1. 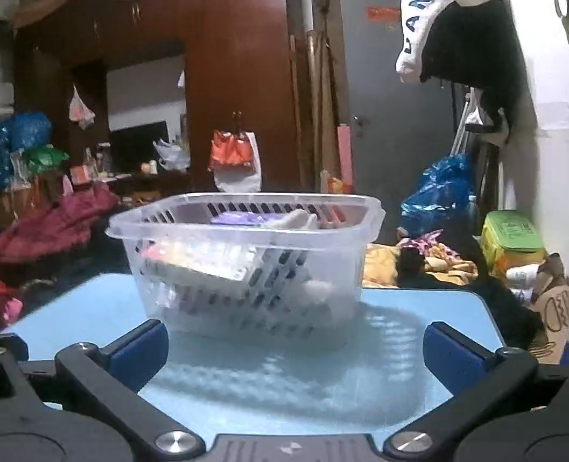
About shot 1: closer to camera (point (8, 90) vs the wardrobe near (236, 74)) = wardrobe near (236, 74)
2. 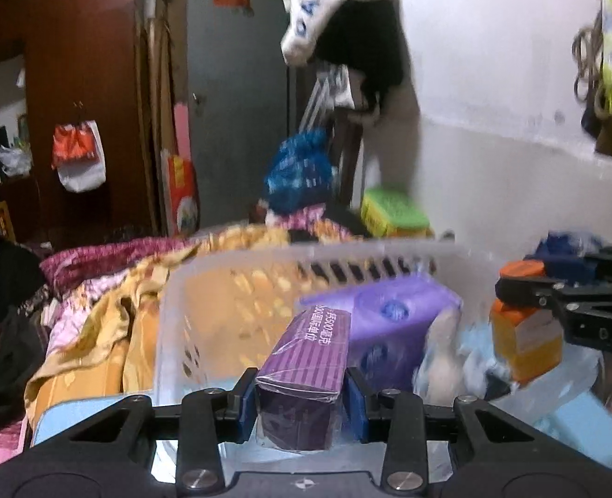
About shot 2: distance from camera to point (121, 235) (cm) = 216
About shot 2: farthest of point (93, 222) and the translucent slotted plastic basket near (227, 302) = point (93, 222)
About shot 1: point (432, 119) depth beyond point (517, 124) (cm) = 137
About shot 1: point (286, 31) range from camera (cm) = 247
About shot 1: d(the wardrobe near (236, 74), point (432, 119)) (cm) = 143
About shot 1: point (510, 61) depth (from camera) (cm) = 120
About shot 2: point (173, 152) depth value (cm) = 239
